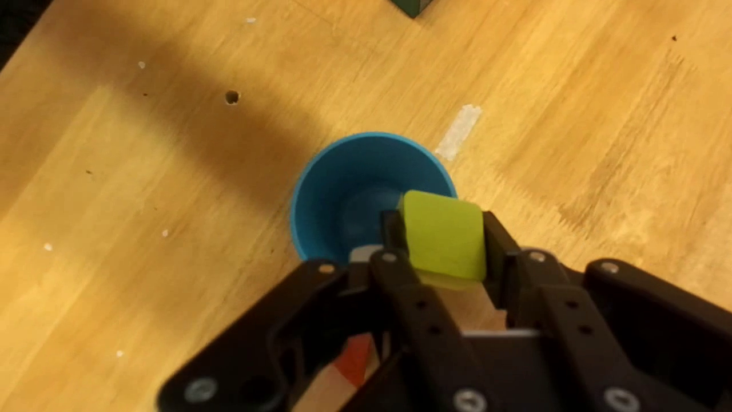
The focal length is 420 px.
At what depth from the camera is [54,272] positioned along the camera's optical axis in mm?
293

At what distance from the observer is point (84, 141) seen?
0.302 metres

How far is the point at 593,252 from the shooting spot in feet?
0.877

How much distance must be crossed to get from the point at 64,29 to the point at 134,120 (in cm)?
9.1

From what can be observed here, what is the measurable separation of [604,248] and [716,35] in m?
0.161

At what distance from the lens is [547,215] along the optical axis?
270 mm

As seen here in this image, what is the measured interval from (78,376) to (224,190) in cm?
15.9

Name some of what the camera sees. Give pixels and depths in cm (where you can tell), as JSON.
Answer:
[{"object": "block", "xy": [444, 236], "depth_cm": 15.2}, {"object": "cup", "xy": [325, 183]}]

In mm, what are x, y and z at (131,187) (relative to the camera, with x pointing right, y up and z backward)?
(-167, 14, -296)

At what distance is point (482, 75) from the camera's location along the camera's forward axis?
0.282m

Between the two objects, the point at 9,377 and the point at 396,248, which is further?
the point at 9,377

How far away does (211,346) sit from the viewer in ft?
0.291

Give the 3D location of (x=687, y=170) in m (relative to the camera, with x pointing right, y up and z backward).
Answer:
(0.204, 0.024, -0.269)

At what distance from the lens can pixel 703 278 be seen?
0.861 ft

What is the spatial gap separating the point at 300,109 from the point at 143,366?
20.4 centimetres

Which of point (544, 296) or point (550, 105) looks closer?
point (544, 296)

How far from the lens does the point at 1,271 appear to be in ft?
0.966
